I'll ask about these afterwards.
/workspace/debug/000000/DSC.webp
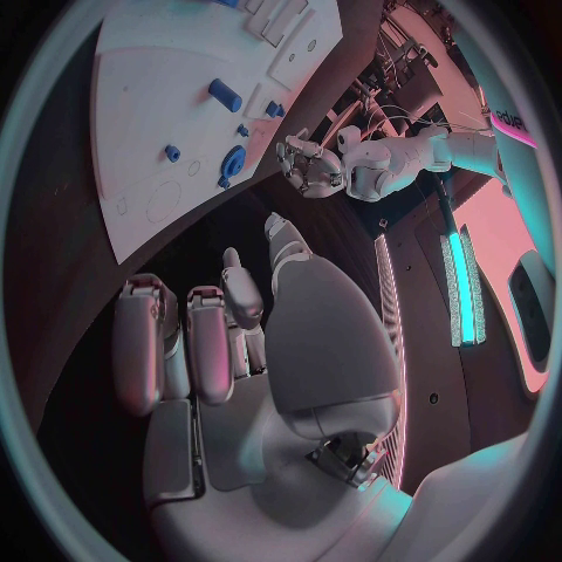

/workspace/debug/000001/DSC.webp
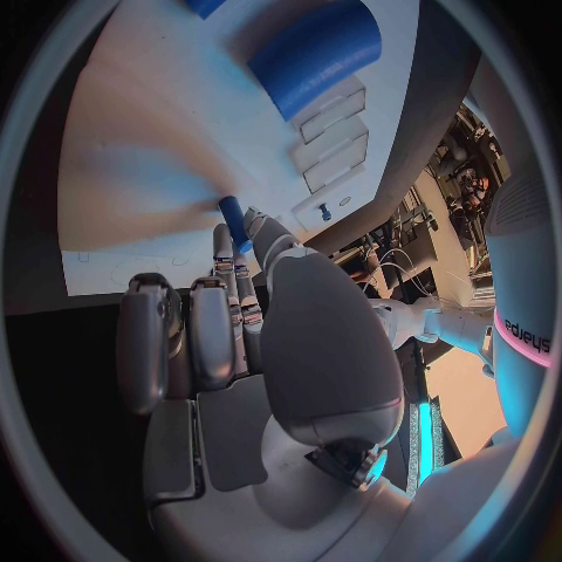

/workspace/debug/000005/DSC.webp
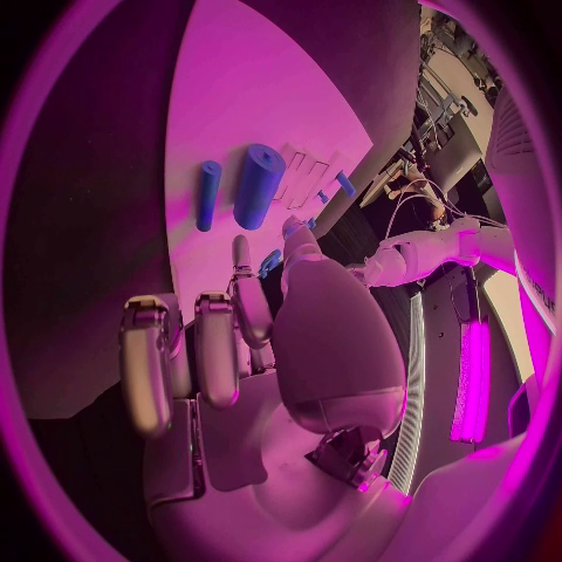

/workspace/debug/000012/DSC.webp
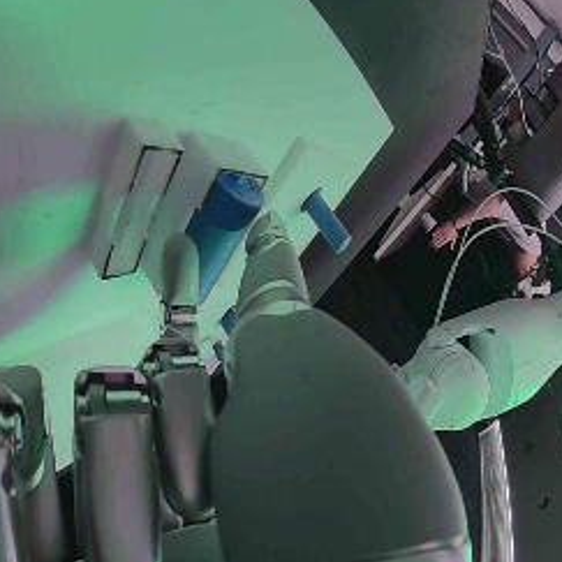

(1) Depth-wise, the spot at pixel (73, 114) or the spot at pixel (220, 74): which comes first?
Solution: the spot at pixel (73, 114)
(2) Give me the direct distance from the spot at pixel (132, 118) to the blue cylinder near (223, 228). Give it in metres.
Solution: 0.052 m
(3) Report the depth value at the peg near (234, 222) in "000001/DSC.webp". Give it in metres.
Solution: 0.127 m
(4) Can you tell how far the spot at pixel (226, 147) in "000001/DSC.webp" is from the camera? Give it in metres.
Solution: 0.092 m
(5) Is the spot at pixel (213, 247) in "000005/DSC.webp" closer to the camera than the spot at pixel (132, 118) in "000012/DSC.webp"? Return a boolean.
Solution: false
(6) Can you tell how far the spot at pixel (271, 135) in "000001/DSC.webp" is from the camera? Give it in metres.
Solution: 0.098 m
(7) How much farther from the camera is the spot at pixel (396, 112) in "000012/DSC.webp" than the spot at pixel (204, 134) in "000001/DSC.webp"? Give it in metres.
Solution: 0.206 m
